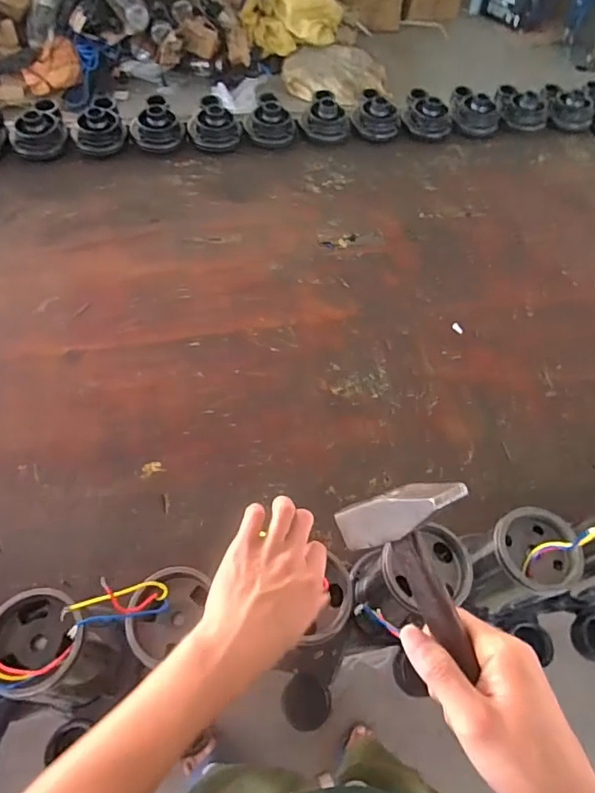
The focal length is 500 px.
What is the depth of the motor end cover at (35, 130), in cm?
109.1
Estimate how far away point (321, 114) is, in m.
1.137
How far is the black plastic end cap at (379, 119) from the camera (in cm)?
119.3
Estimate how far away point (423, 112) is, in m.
1.179
